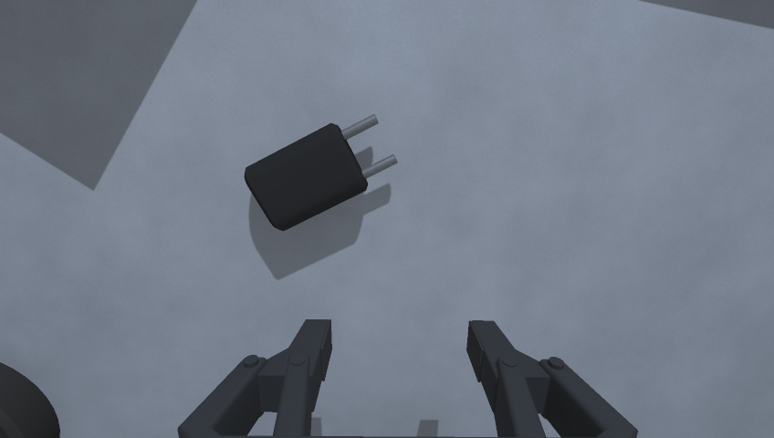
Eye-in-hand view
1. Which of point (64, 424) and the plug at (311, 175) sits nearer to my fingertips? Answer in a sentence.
Comparing point (64, 424) with the plug at (311, 175), the fingertips are nearer to the plug at (311, 175).
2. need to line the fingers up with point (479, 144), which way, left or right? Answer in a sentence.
The lateral correction needed for point (479, 144) is to the right.
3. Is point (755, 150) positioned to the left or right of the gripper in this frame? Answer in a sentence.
Point (755, 150) lies to the gripper's right.
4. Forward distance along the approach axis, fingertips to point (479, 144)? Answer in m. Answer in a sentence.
The forward offset of point (479, 144) from the gripper's fingertips along the gripper's pointing direction is 0.039 m.
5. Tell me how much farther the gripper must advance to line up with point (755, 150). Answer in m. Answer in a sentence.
The approach-axis offset between the TCP and point (755, 150) is 0.041 m.
